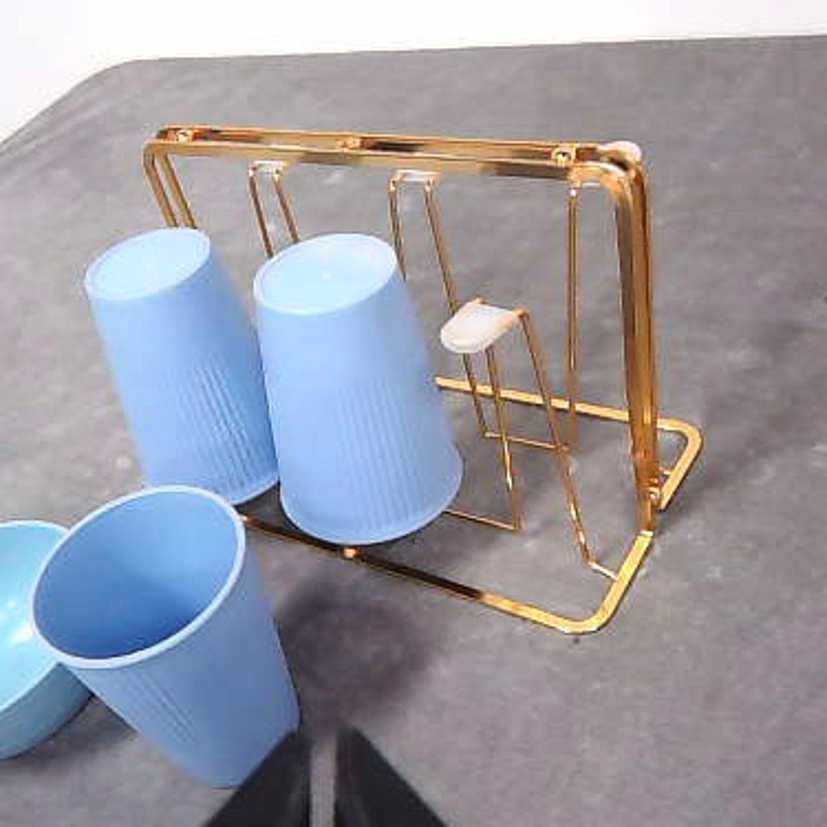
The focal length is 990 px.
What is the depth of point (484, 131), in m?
0.720
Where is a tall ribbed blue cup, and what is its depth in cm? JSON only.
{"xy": [371, 464], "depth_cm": 39.8}
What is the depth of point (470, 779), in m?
0.378
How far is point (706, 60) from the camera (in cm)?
69.5
